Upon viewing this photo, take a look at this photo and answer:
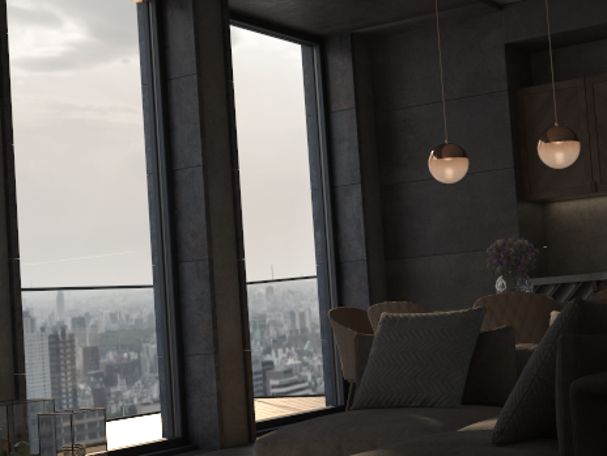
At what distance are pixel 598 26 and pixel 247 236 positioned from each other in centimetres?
299

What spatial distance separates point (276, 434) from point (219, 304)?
3012mm

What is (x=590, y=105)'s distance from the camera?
8.46 meters

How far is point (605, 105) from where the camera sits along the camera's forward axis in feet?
27.5

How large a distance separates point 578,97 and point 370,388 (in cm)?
439

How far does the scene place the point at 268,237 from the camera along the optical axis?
27.8 feet

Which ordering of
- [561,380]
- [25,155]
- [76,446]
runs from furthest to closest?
1. [25,155]
2. [76,446]
3. [561,380]

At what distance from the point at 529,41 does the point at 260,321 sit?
115 inches

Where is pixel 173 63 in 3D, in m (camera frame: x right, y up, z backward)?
(-0.84, 1.07, -7.64)

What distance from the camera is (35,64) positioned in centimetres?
681

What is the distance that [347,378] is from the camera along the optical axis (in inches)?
272

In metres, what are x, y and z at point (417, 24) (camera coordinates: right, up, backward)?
(0.90, 1.59, -9.01)

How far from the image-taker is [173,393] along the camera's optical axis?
7.48 metres

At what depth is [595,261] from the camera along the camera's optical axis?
8766mm

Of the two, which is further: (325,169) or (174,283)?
(325,169)

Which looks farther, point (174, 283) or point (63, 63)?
point (174, 283)

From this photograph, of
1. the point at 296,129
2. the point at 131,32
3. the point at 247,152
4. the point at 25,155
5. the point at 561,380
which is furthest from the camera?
the point at 296,129

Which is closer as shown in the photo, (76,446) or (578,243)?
(76,446)

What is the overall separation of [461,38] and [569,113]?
106 centimetres

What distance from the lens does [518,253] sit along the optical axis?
641 cm

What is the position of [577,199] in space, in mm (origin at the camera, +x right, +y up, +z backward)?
(2132, 219, -8861)

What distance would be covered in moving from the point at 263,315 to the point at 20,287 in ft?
8.21

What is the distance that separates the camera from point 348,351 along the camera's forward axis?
22.5ft
